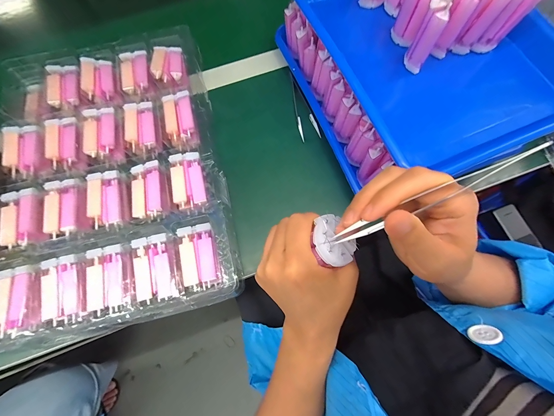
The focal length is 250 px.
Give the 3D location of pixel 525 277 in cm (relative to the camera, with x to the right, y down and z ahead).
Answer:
(22.7, 6.4, 22.7)

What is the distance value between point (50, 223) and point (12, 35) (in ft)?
3.771

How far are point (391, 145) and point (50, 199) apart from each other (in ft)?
1.337

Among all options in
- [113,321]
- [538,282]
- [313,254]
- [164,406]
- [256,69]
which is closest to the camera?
[313,254]

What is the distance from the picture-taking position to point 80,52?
0.380 metres

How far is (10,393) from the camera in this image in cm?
46.7

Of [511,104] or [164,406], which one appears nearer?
[511,104]

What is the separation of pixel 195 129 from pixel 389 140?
0.249 m

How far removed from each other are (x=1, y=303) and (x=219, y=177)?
0.913ft

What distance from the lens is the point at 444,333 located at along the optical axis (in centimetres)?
20.0

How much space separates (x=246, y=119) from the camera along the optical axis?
0.385 meters

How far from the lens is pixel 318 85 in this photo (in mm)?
364

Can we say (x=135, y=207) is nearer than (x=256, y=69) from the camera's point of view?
Yes

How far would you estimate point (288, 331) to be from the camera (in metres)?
0.230

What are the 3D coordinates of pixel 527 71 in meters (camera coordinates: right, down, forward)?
(0.307, -0.168, 0.305)

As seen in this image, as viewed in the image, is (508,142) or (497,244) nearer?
(497,244)

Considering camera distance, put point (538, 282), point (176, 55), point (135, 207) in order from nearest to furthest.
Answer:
point (538, 282), point (135, 207), point (176, 55)

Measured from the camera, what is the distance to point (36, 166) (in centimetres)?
33.9

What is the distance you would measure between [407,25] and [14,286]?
0.542m

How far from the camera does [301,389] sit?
212 mm

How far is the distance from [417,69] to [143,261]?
1.290 feet

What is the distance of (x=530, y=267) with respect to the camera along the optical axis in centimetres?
22.9

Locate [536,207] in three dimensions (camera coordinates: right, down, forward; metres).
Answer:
(0.601, -0.002, 0.575)
